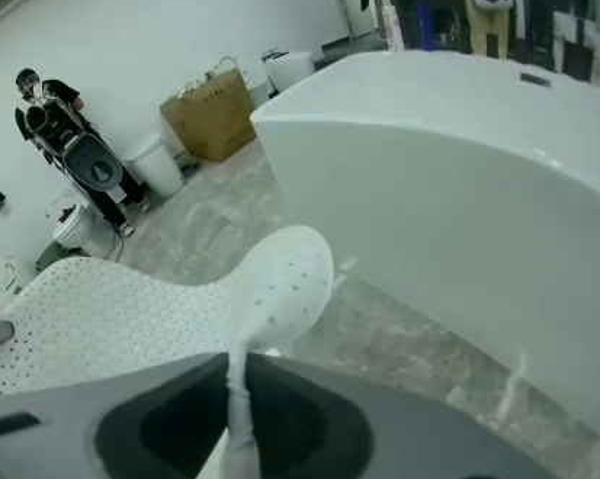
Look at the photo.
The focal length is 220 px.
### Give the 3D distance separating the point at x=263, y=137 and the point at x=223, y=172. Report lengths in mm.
1192mm

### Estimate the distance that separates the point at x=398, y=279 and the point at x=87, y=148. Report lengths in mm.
1880mm

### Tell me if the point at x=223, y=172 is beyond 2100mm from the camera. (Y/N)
N

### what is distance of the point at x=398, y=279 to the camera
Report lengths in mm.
639mm

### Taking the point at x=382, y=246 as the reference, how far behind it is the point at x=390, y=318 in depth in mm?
95mm

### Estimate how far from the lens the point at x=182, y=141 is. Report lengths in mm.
1955mm

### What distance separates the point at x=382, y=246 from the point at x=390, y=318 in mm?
260mm

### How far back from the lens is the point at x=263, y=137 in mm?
593mm

